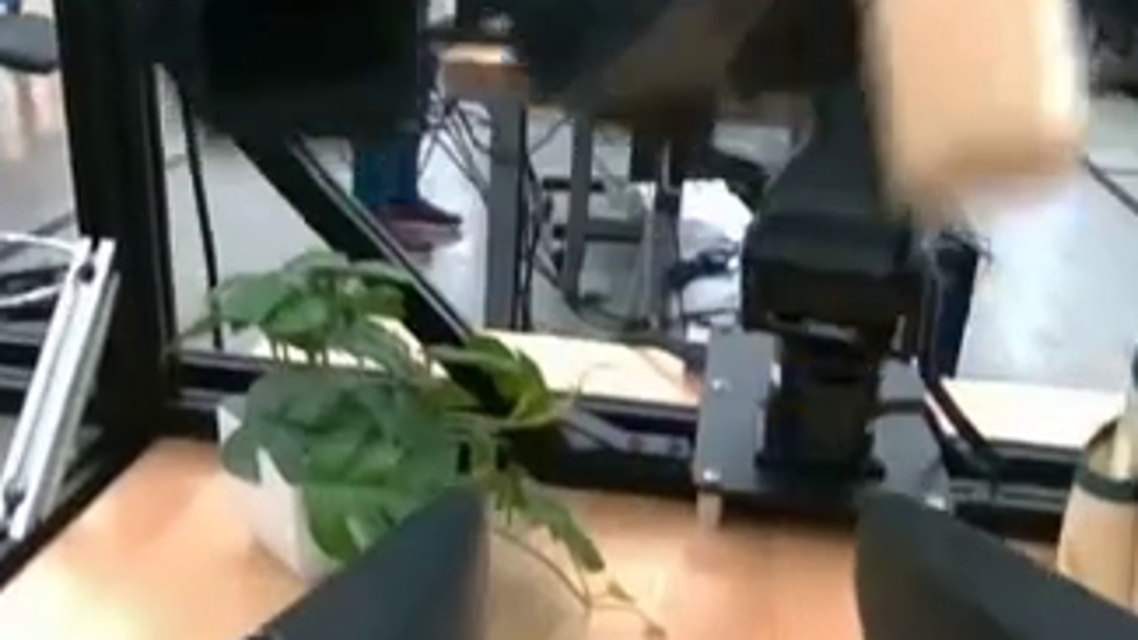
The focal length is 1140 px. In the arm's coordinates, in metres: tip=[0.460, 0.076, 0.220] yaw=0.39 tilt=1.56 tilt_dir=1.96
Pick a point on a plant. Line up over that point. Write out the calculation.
Plant: at (369, 431)
Where the gripper would land: below the image
Offset right in the image ≈ -0.085 m
Offset up in the image ≈ 0.288 m
Image right, in the arm's axes = (cos(yaw), sin(yaw)) = (cos(0.39), sin(0.39)) = (0.925, 0.380)
Image up, in the arm's axes = (-sin(yaw), cos(yaw)) = (-0.380, 0.925)
Move = offset right * image right + offset up * image up = -0.085 * (0.925, 0.380) + 0.288 * (-0.380, 0.925) = (-0.188, 0.234) m
New position = tip + move = (0.460, 0.076) + (-0.188, 0.234) = (0.272, 0.310) m
Distance to move = sqrt((-0.188)^2 + 0.234^2) = 0.300 m
Lined up to begin with (within 0.02 m)? 0.300 >= 0.02, so no
